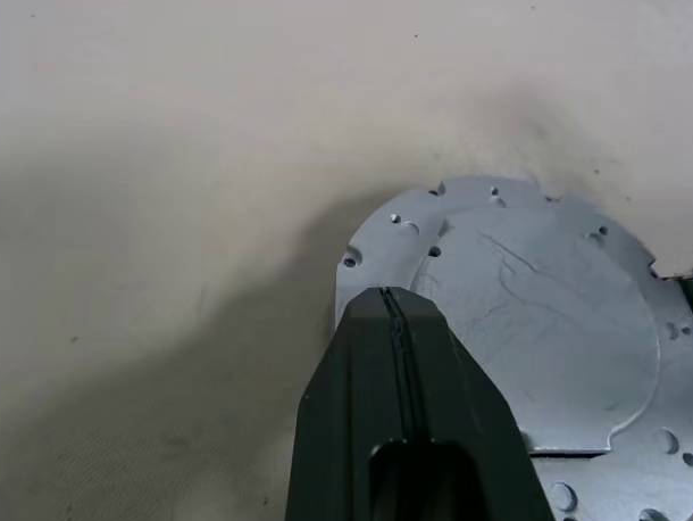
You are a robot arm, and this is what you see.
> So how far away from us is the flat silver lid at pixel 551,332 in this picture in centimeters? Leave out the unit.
11.0
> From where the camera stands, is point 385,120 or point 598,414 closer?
point 598,414
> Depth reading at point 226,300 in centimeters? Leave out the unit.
12.4
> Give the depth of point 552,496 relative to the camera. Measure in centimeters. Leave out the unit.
9.0
